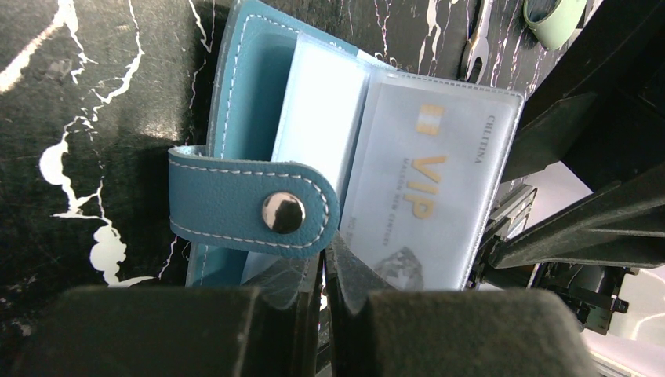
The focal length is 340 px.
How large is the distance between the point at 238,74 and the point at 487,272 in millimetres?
445

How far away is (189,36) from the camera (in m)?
0.089

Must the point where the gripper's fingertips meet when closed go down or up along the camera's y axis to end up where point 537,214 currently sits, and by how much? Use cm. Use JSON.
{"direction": "down", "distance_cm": 2.9}

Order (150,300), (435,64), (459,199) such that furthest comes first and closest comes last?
(435,64), (459,199), (150,300)

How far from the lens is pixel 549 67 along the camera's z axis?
0.440 meters

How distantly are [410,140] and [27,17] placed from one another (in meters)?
0.117

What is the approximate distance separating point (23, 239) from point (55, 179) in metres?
0.015

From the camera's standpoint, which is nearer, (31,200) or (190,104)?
(31,200)

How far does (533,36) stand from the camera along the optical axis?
1.117 ft

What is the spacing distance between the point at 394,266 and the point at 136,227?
100 mm

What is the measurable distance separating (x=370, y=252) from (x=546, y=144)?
0.361 feet

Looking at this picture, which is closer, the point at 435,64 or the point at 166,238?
the point at 166,238

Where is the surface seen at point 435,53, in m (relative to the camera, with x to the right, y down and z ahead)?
(0.063, -0.079, 0.194)

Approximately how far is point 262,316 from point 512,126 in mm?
115

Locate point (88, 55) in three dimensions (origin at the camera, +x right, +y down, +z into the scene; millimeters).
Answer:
(-53, -30, 74)

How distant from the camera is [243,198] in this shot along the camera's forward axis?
0.078m

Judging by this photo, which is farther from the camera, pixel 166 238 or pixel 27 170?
pixel 166 238

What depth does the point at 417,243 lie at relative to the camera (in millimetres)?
141

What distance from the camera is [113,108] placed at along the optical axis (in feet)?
0.265

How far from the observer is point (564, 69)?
0.154 m

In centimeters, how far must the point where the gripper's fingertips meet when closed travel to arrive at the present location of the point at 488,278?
37.6

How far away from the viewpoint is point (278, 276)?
0.089 m

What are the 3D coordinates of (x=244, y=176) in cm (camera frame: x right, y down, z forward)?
(-1.9, -0.3, 7.7)

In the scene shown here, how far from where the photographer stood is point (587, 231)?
0.141 metres

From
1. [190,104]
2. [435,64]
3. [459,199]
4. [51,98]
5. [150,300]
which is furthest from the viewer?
[435,64]

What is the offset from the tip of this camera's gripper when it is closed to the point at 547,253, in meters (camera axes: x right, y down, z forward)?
(0.101, 0.010, 0.001)

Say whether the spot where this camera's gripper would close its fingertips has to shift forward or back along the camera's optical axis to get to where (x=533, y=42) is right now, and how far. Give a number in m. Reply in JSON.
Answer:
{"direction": "forward", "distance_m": 0.199}
